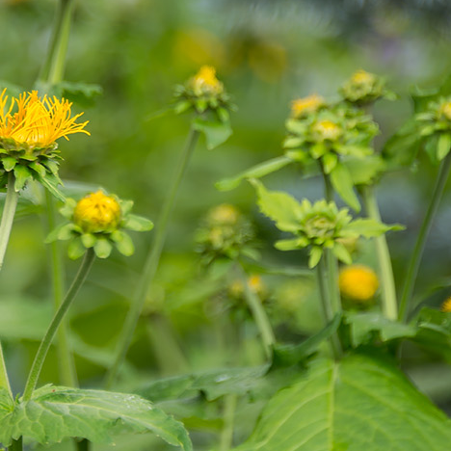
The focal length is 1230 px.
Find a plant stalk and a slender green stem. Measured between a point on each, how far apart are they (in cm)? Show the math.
Plant stalk: pixel (424, 233), depth ≈ 56.4 cm
Slender green stem: pixel (151, 263), depth ≈ 62.6 cm
Gap across the image ≈ 12.2 cm
Depth gap = 62.6 − 56.4 = 6.2 cm
Distance = √(gap across the image² + depth gap²) = √(12.2² + 6.2²) = 13.7 cm
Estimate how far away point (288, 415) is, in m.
0.530
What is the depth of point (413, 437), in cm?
50.6
